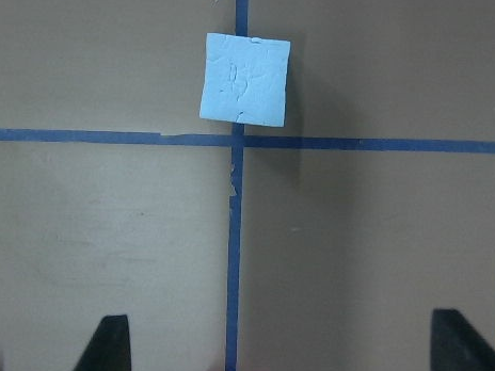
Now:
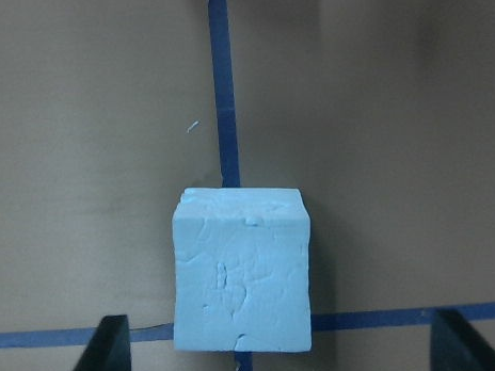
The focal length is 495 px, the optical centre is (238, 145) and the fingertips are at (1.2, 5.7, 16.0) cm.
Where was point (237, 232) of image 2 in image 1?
[246, 45]
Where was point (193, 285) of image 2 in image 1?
[215, 76]
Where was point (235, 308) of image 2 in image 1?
[239, 94]
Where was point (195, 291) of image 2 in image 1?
[216, 81]
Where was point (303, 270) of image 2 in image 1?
[283, 73]
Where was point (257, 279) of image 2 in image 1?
[254, 77]
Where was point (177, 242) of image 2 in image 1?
[208, 48]
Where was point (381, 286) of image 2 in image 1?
[335, 120]
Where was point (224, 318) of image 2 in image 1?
[232, 100]
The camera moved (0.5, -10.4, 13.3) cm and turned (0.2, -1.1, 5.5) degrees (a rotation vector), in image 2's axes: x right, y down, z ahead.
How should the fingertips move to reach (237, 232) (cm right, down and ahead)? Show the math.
Same point in image 1: (246, 45)
Lens distortion: small
With the camera's turn undone = (246, 45) rotated by (-0.2, 1.1, -5.5) degrees = (246, 46)
Shift in y = 46 − 232 = -186 px
Pixels from centre = 46 − 145 = -99 px
Depth = (focal length × move down − pixels from centre × move ahead) / shift = (495 × (-10.4) − (-99) × 13.3) / (-186) = (-5148 − (-1316.7)) / (-186) = -3831.3 / (-186) = 20.6 cm
Right of the camera = (x − centre x) × depth / focal length = (237 − 238) × 20.6 / 495 = 0.0 cm
Down from the camera = (y − centre y) × depth / focal length = (232 − 145) × 20.6 / 495 = 3.6 cm
From the fingertips = (right, down, depth) − fingertips = (0.0, 3.6, 20.6) − (1.2, 5.7, 16.0) = (-1.2, -2.1, 4.6) cm
Between the fingers? no
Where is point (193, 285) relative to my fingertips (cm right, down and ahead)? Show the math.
Same point in image 1: (215, 76)
Lens distortion: small
With the camera's turn undone = (215, 76) rotated by (-0.2, 1.1, -5.5) degrees = (218, 80)
Shift in y = 80 − 285 = -205 px
Pixels from centre = 80 − 145 = -65 px
Depth = (focal length × move down − pixels from centre × move ahead) / shift = (495 × (-10.4) − (-65) × 13.3) / (-205) = (-5148 − (-864.5)) / (-205) = -4283.5 / (-205) = 20.9 cm
Right of the camera = (x − centre x) × depth / focal length = (193 − 238) × 20.9 / 495 = -1.9 cm
Down from the camera = (y − centre y) × depth / focal length = (285 − 145) × 20.9 / 495 = 5.9 cm
From the fingertips = (right, down, depth) − fingertips = (-1.9, 5.9, 20.9) − (1.2, 5.7, 16.0) = (-3.1, 0.2, 4.9) cm
Between the fingers? no
